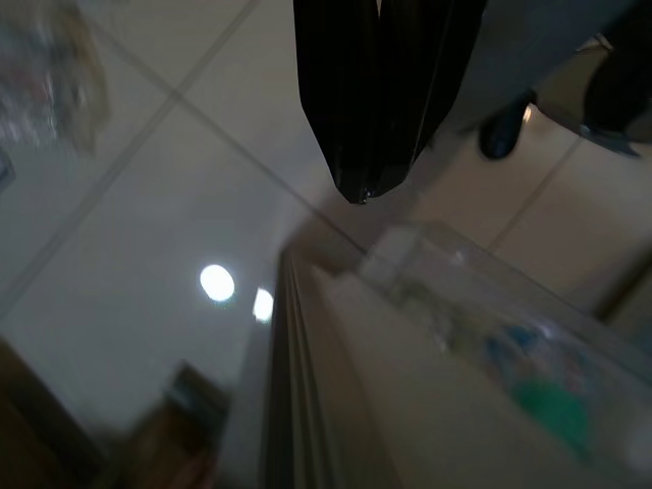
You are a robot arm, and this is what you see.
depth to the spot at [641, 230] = 77.9 centimetres
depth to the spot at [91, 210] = 63.7 centimetres
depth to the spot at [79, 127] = 60.0 centimetres
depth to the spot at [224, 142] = 64.5 centimetres
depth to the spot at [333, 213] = 67.5 centimetres
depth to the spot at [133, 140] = 62.4 centimetres
